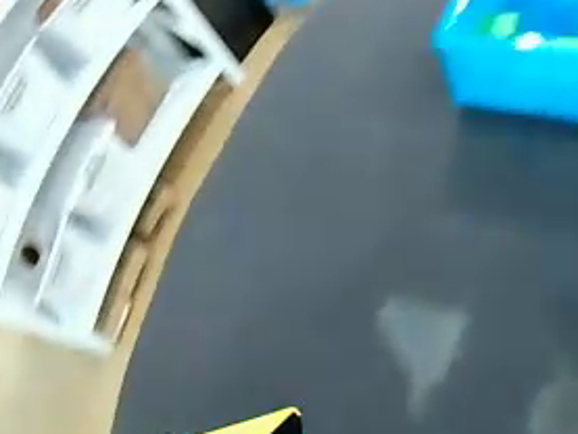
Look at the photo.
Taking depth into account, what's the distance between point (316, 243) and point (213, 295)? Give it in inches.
~3.9 inches
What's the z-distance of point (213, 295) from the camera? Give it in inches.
~14.2 inches
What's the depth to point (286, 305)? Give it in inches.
~12.6 inches
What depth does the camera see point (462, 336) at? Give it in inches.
~9.7 inches
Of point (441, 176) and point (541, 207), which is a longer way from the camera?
Point (441, 176)
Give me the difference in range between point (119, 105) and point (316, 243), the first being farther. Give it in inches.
~45.3 inches
